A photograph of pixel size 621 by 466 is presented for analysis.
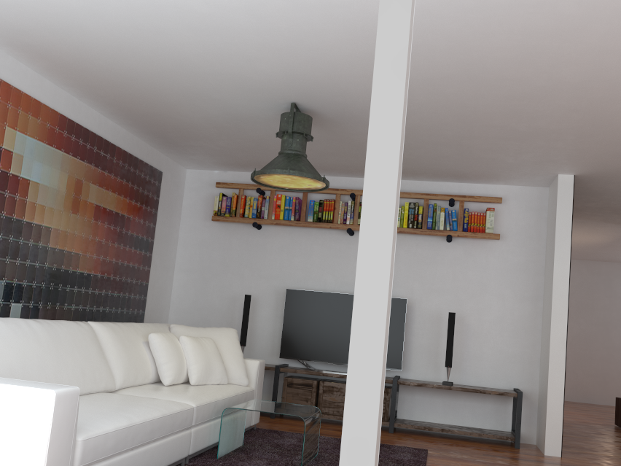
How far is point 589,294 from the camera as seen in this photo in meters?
11.4

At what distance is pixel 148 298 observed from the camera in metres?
6.50

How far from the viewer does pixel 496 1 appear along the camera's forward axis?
2991 mm

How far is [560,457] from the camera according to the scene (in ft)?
18.0

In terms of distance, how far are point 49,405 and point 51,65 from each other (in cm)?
269

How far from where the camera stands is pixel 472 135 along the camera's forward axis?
16.4 feet

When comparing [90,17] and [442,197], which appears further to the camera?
[442,197]

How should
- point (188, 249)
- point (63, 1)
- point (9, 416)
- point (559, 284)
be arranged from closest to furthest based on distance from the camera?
point (9, 416), point (63, 1), point (559, 284), point (188, 249)

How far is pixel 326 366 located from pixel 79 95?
11.4ft

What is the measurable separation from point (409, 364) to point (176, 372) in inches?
104

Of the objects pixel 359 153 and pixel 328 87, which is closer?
pixel 328 87

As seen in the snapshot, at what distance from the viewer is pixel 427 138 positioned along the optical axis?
521cm

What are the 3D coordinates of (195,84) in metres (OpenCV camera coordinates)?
(-0.79, -1.03, 4.50)

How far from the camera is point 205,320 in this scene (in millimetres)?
6917

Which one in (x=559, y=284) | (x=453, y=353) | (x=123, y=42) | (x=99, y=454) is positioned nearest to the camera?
(x=99, y=454)

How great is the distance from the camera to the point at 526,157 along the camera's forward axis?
5.44m

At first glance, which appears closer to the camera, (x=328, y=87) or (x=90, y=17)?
(x=90, y=17)

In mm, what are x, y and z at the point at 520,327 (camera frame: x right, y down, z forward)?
(2057, 927, 6258)

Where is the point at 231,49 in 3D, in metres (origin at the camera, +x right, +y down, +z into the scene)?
(-0.47, -1.08, 3.85)

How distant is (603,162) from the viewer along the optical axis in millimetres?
5387

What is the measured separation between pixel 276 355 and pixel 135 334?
2302 mm

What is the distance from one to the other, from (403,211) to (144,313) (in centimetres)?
277

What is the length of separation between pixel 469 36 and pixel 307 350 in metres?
3.88
